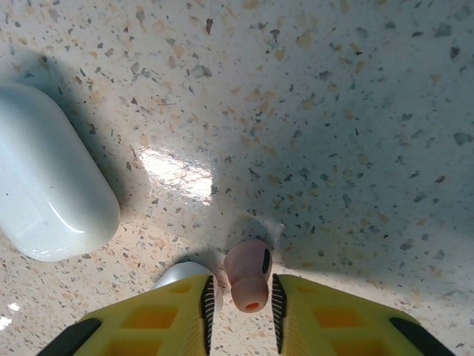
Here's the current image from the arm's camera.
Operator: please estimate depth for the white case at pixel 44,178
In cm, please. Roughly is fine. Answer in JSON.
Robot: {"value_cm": 9}
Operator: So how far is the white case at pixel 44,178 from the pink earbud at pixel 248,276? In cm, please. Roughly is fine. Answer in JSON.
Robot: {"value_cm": 7}
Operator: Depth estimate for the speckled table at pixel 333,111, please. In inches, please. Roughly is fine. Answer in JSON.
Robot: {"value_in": 3}
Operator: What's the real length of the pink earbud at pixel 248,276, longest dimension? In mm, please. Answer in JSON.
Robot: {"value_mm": 23}
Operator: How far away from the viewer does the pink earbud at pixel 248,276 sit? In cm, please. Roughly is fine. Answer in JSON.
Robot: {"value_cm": 9}
